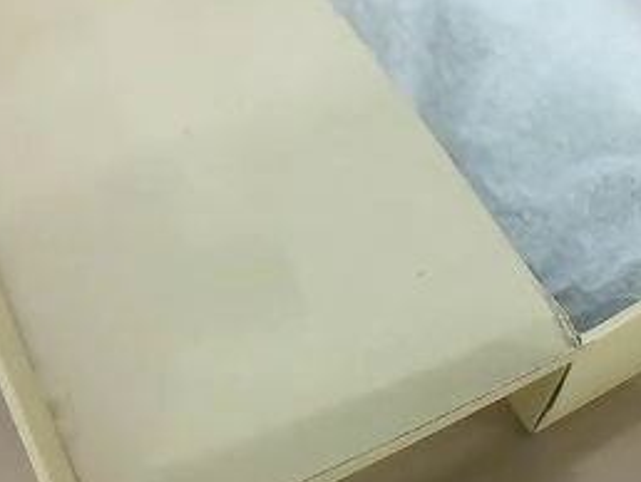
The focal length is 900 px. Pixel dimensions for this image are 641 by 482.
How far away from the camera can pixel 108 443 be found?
345 mm

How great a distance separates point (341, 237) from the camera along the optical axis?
40.0cm

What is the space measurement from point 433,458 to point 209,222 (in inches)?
6.83

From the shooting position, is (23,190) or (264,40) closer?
(23,190)

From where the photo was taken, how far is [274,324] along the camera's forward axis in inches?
14.78

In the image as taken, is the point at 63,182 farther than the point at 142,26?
No

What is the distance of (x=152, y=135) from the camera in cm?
42.4

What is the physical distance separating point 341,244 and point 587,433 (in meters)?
0.179

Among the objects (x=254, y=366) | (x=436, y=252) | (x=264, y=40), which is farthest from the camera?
(x=264, y=40)

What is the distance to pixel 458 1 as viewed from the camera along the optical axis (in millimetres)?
511

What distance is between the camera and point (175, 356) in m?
0.365

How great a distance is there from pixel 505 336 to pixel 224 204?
0.138m

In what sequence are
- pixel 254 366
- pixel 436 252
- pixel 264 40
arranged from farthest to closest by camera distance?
1. pixel 264 40
2. pixel 436 252
3. pixel 254 366

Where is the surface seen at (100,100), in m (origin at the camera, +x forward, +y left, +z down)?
(0.435, 0.109, -0.071)

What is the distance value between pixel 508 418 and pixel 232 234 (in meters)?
0.185

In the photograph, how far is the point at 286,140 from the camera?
42.6 cm

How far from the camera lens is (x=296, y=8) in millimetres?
474

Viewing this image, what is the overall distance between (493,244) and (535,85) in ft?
0.398

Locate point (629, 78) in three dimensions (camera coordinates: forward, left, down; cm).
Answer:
(47.4, -17.0, -9.3)

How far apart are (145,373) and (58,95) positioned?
160 mm

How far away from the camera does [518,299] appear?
0.387m

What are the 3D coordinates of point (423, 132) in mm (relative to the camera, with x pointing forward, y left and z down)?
(432, -50, -53)

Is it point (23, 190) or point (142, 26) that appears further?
point (142, 26)
